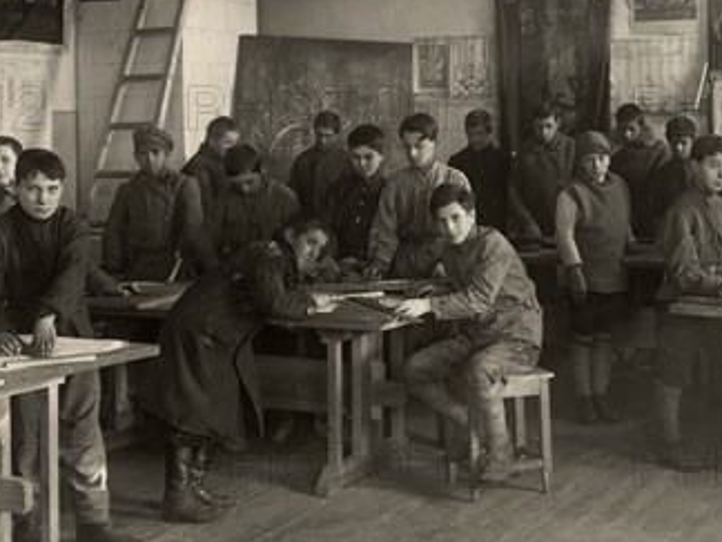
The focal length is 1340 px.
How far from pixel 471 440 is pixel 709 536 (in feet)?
3.88

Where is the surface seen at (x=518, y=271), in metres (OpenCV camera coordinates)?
(0.75, 0.00, 6.42)

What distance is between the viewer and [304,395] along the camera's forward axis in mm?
6776

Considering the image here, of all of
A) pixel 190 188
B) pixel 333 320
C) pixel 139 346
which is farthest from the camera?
pixel 190 188

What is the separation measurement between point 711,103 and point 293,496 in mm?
5040

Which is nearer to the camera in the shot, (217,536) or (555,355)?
(217,536)

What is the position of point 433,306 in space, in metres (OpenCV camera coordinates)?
(0.33, 0.16, 6.20)

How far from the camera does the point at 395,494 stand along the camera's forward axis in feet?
20.4

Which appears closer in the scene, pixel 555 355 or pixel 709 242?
pixel 709 242

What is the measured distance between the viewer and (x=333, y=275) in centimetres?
721

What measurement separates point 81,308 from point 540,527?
2.11 m

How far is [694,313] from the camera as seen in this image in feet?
20.6

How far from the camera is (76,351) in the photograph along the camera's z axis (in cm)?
514

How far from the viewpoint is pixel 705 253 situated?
21.8 feet

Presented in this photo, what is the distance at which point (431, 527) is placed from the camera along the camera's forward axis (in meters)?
5.69

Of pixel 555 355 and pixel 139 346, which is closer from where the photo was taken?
pixel 139 346

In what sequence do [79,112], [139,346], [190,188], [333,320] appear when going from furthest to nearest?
[79,112] > [190,188] > [333,320] > [139,346]

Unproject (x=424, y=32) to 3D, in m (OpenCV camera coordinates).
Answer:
(0.52, -1.94, 10.82)

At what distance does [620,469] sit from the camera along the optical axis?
21.4ft

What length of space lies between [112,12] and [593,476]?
592 cm

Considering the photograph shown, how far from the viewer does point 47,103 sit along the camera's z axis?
10451 mm

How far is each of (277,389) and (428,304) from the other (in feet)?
3.57

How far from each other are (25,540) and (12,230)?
48.6 inches
